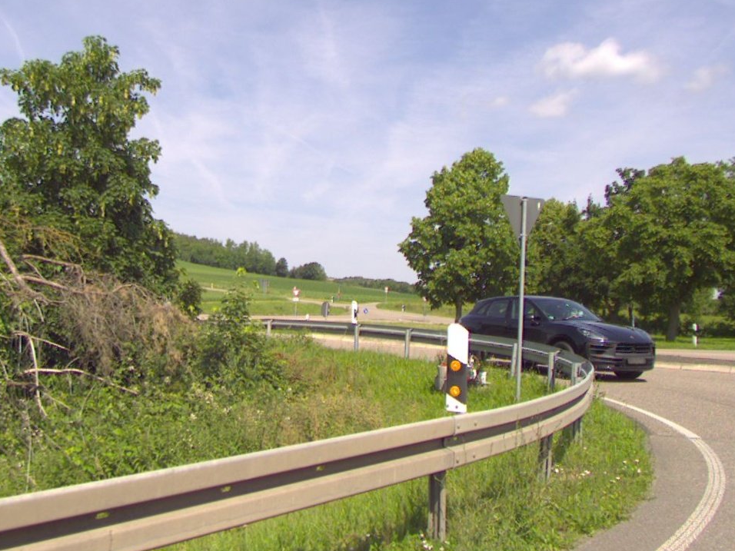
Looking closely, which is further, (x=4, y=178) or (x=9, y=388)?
(x=4, y=178)

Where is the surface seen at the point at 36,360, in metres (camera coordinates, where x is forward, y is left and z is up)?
(11.94, 5.49, -1.36)

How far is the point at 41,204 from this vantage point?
15717 mm

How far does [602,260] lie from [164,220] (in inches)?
1824

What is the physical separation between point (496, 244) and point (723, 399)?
1791 inches

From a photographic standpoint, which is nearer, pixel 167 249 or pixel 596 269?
pixel 167 249

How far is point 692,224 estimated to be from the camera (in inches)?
1816

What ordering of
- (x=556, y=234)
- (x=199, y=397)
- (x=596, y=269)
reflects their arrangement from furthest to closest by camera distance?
(x=556, y=234)
(x=596, y=269)
(x=199, y=397)

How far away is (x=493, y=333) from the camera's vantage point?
15589 mm

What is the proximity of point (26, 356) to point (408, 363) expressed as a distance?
8059 millimetres

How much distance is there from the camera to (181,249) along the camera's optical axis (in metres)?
17.3

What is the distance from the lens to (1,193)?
1537 centimetres

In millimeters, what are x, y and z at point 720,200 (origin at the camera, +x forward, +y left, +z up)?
(47205, -19121, 3982)

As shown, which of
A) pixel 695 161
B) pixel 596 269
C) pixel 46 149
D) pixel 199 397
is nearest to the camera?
pixel 199 397

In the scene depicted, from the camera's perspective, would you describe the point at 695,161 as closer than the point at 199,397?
No

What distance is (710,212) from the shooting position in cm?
4680

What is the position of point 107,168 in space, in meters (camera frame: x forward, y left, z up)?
(16.03, 5.67, 2.27)

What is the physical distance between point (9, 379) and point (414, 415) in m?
6.93

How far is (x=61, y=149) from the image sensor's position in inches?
611

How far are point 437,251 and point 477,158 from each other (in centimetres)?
782

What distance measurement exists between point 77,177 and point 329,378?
23.4ft

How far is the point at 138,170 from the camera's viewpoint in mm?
16693

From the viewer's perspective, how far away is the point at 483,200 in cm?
5606
